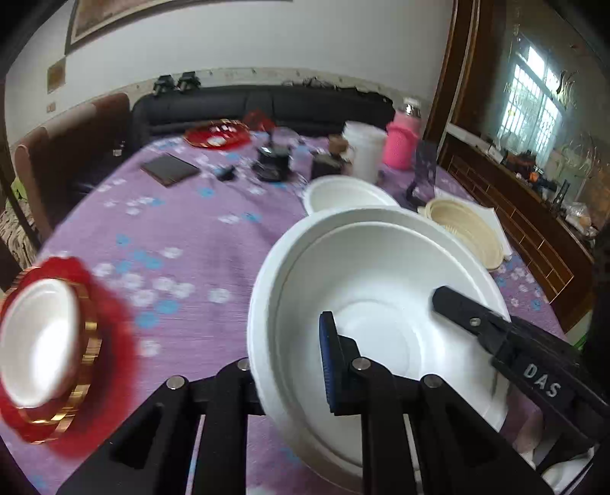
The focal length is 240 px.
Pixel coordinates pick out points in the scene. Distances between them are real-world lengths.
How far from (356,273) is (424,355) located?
0.261ft

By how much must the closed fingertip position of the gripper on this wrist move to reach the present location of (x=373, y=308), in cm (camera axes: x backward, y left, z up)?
(-1.6, -4.5, 0.1)

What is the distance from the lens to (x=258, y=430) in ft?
0.437

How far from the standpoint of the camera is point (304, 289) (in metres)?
0.117

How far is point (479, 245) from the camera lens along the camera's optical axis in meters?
0.313

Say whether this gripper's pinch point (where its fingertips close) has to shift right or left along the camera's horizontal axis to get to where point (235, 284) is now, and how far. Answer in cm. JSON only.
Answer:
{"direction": "left", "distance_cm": 6.8}

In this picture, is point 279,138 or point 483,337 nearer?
point 483,337

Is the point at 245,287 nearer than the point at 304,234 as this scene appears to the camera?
No

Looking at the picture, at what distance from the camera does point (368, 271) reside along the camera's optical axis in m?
0.144

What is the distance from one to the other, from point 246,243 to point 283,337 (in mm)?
187

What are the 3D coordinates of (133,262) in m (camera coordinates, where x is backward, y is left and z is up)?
(-0.220, 0.200, -0.006)

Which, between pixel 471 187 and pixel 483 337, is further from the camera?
pixel 471 187

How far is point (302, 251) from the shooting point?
0.112 m

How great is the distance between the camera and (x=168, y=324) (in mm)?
182

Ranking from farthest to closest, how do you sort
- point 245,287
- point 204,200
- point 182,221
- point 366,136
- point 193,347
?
point 366,136 → point 204,200 → point 182,221 → point 245,287 → point 193,347

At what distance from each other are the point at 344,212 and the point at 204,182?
1.074 feet

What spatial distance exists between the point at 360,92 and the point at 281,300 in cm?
167.0

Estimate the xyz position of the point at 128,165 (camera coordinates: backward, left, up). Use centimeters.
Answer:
(-39.5, 40.4, 21.2)

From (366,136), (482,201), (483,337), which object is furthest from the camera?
(482,201)

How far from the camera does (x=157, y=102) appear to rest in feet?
3.317

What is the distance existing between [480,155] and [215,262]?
4.212ft

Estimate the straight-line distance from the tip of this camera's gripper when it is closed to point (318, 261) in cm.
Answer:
3.4

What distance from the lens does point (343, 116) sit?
125.4 centimetres

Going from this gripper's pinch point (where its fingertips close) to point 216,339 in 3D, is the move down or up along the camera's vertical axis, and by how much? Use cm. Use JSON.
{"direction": "down", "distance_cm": 3.5}

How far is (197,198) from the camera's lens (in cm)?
32.6

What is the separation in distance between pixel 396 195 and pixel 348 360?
40.9cm

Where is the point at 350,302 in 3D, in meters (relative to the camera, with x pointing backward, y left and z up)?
(-0.141, -0.028, -0.028)
